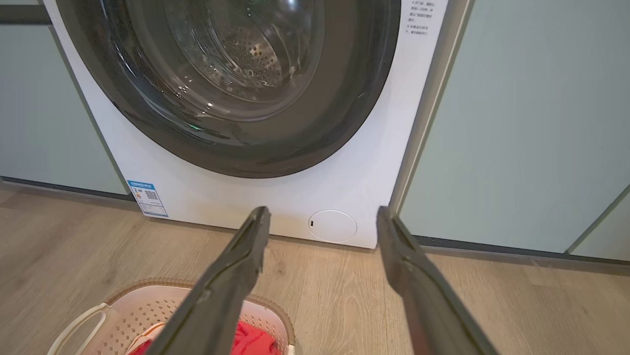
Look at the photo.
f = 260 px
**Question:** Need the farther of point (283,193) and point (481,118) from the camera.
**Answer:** Point (283,193)

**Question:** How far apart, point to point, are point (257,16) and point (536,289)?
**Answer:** 82.3 cm

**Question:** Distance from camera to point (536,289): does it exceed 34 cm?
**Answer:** Yep

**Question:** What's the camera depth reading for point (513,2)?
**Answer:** 32.7 cm

